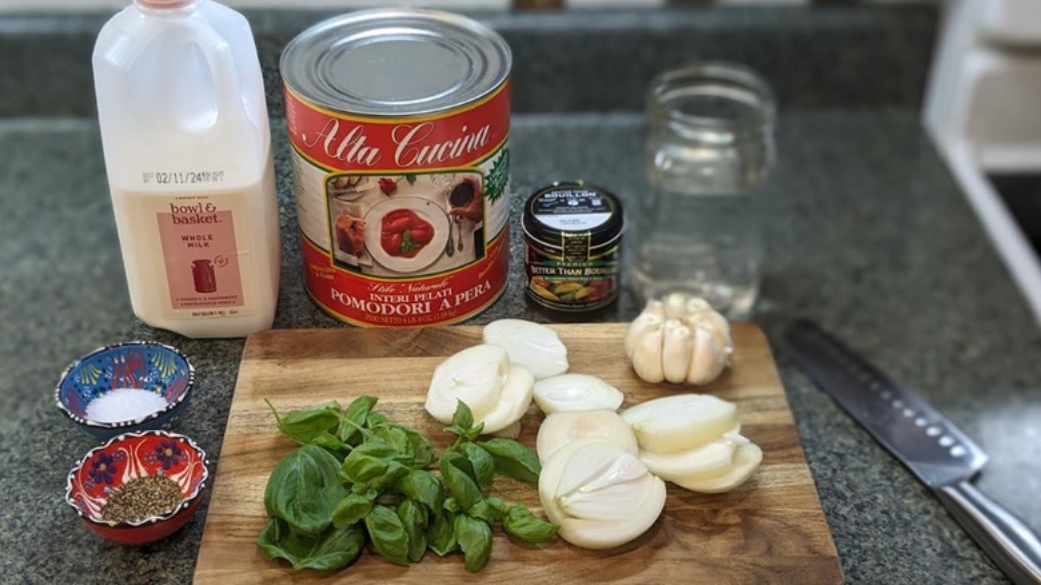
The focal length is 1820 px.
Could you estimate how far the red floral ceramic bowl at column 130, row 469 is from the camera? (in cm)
107.8
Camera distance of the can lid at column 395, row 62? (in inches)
45.2
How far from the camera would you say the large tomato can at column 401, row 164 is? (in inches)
43.1
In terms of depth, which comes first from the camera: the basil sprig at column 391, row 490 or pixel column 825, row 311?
basil sprig at column 391, row 490
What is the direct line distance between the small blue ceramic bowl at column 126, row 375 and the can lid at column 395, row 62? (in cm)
26.0
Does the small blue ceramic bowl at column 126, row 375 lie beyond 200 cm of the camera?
No
